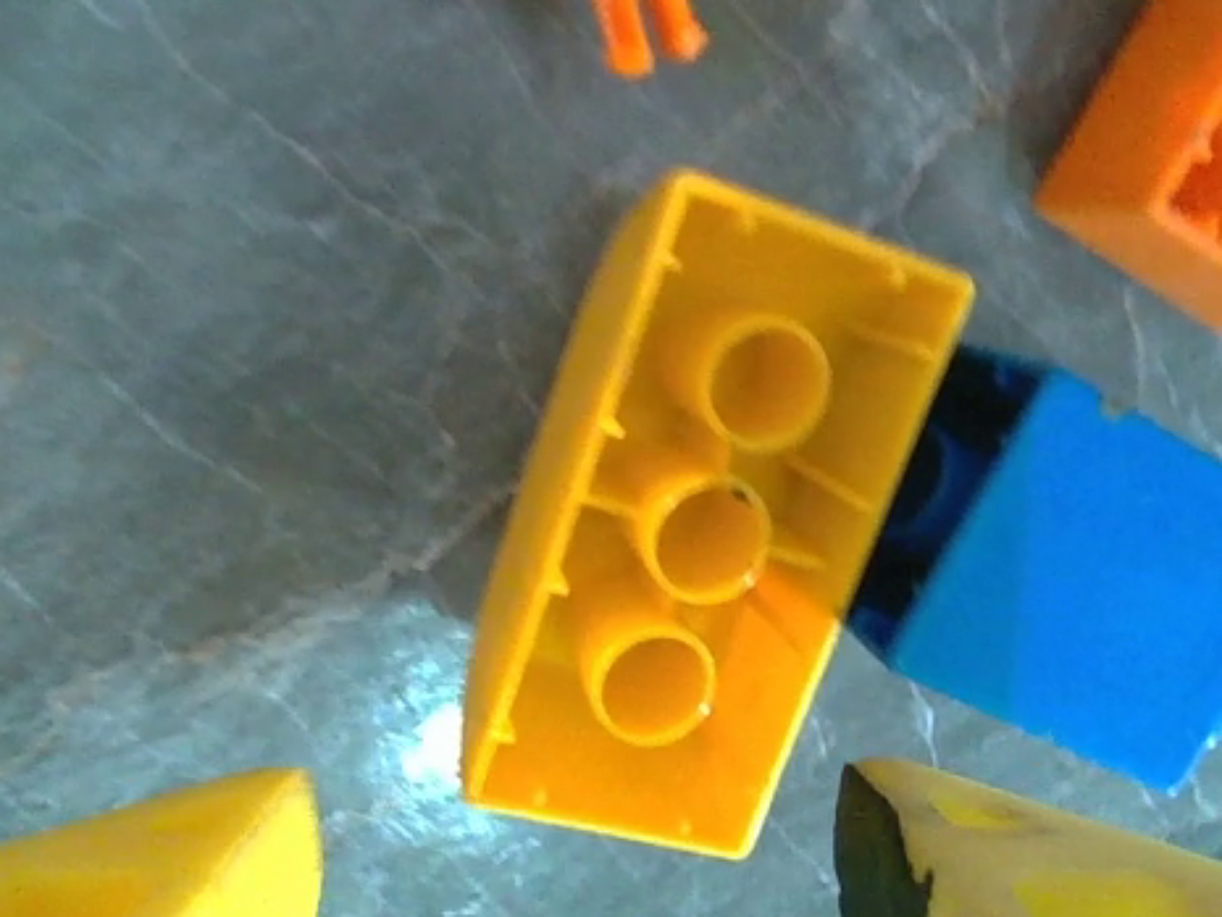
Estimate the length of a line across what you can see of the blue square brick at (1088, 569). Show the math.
Real size ≈ 3.3 cm
Edges: (1018, 725), (1154, 424)
Size in pixels = √((1154 − 1018)² + (725 − 424)²) = 330 px
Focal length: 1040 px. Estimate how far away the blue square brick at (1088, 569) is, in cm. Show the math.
Depth = focal length × real size ÷ size in pixels = 1040 × 3.3 ÷ 330 = 10.4 cm
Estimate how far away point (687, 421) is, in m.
0.107
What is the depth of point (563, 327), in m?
0.116
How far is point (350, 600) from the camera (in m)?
0.119
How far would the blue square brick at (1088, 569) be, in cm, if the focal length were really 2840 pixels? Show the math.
Depth = focal length × real size ÷ size in pixels = 2840 × 3.3 ÷ 330 = 28.4 cm
